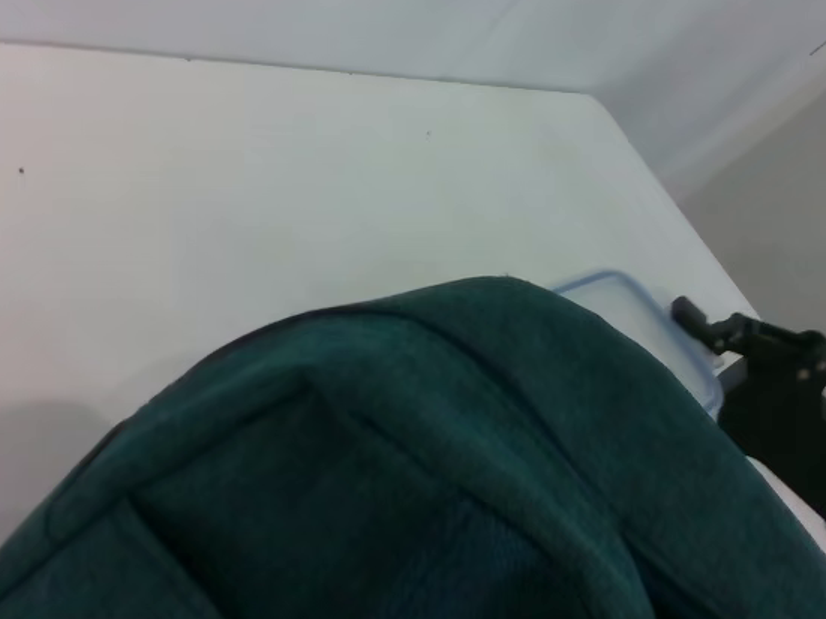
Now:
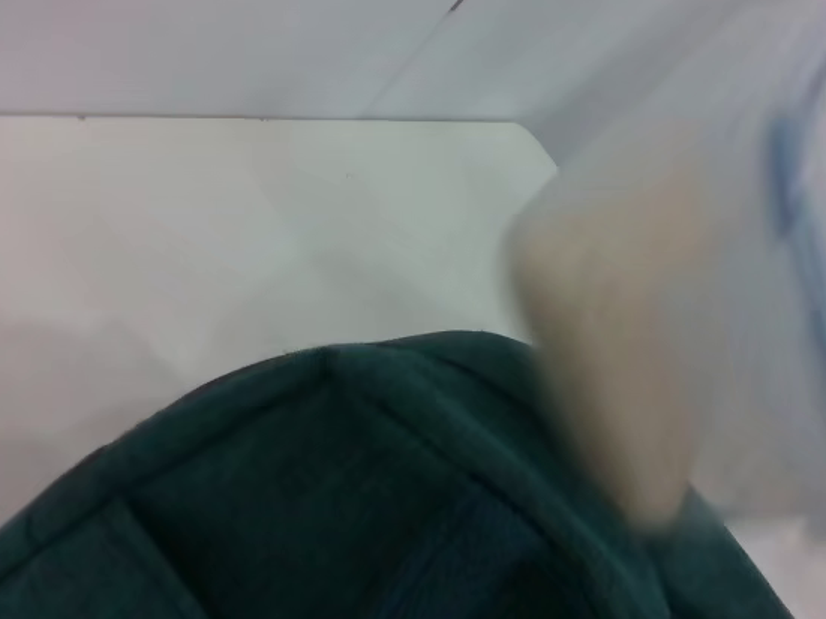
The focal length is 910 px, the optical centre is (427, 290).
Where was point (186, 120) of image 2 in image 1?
[281, 70]
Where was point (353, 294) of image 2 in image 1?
[431, 245]
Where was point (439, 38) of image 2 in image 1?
[523, 1]
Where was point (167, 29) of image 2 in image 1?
out of view
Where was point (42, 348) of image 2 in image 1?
[155, 269]
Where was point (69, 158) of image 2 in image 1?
[177, 97]
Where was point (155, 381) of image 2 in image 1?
[254, 308]
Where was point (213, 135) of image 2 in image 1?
[305, 86]
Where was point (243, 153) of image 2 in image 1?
[332, 105]
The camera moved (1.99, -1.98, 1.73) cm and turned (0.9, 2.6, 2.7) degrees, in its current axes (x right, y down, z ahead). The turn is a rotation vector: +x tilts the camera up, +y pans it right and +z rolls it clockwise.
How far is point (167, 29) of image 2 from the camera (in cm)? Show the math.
Match in image 1: out of view, so can't triangulate
Estimated depth ≈ 43.8 cm
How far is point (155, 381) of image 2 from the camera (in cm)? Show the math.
Match in image 1: (254, 308)
Lens distortion: small
Corrected for the turn = (254, 308) rotated by (-0.9, -2.6, -2.7) degrees = (212, 332)
Disparity in x = 212 − 155 = 57 px
Pixels from centre = 212 − 427 = -215 px
Depth = (focal length × move right − pixels from centre × move ahead) / disparity = (910 × 1.99 − (-215) × 1.73) / 57 = (1810.9 − (-371.95)) / 57 = 2182.85 / 57 = 38.3 cm
